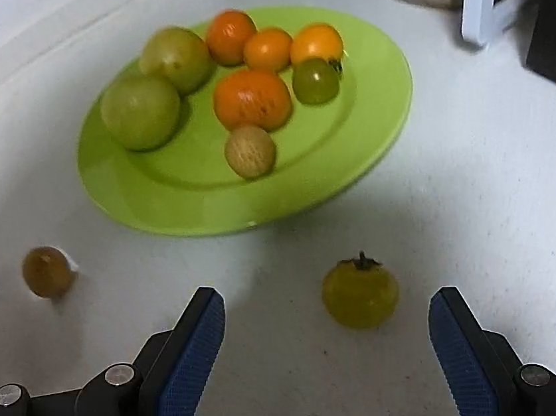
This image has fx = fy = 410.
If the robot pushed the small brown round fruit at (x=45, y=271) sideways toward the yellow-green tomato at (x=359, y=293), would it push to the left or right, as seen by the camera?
right

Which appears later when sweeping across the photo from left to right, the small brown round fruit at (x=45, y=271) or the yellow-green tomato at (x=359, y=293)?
the yellow-green tomato

